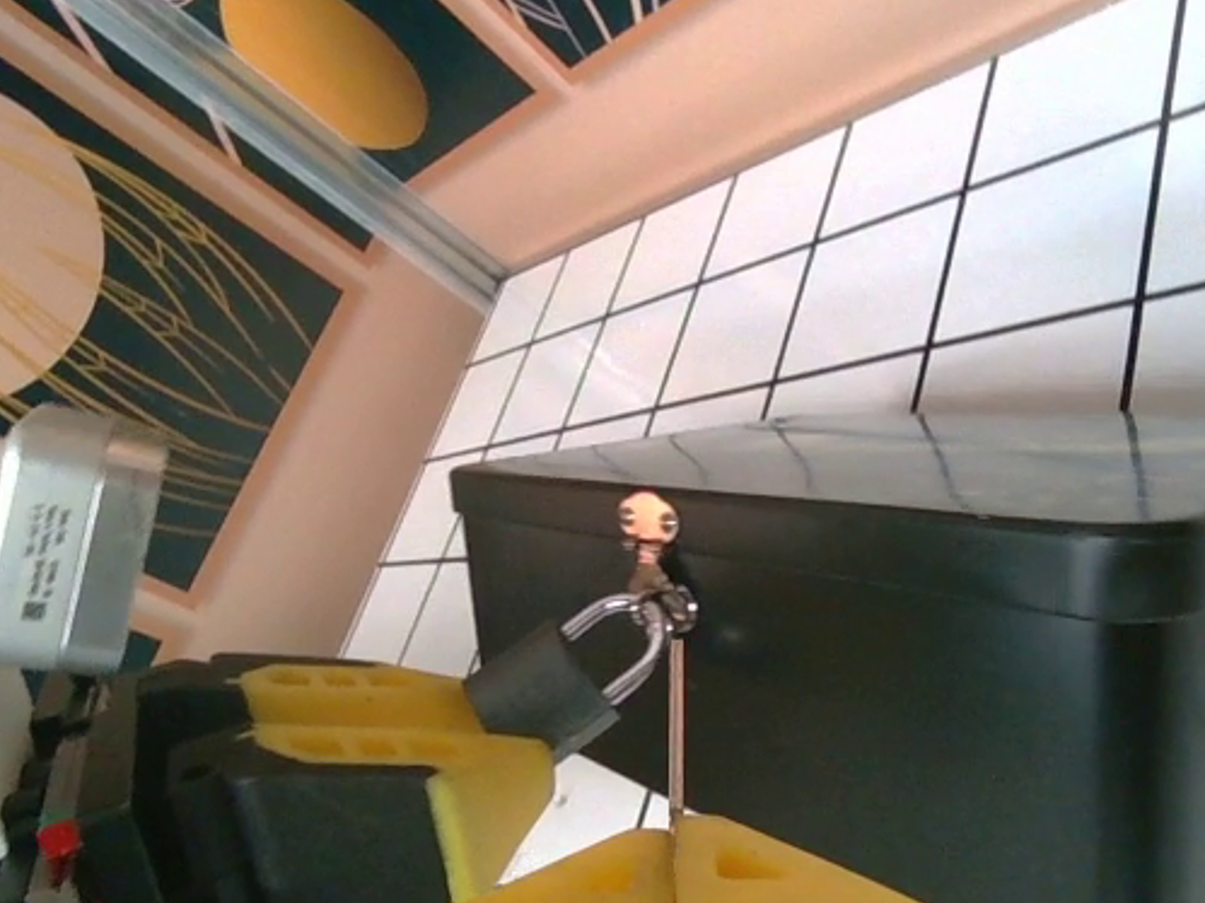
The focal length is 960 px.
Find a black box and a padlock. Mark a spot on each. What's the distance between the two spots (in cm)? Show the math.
Black box: at (1070, 677), depth ≈ 16.6 cm
Padlock: at (534, 694), depth ≈ 22.3 cm
Offset across the image ≈ 10.1 cm
Depth offset = 22.3 - 16.6 = 5.7 cm
Total distance = sqrt(offset across the image^2 + depth offset^2) = sqrt(10.1^2 + 5.7^2) = 11.6 cm
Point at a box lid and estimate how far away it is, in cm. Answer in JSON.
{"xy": [1087, 515], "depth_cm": 16.5}
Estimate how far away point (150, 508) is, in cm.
16.2
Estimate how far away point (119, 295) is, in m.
0.76
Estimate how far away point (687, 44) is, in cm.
64.6
